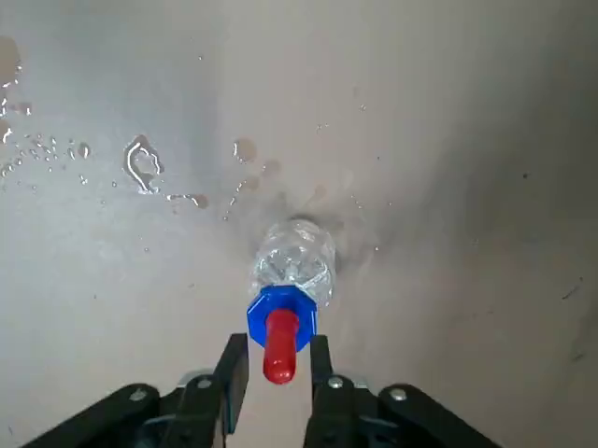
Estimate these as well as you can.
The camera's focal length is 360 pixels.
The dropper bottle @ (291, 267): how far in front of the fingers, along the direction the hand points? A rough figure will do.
7 centimeters.
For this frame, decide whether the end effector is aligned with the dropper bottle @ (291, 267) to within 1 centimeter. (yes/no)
No.
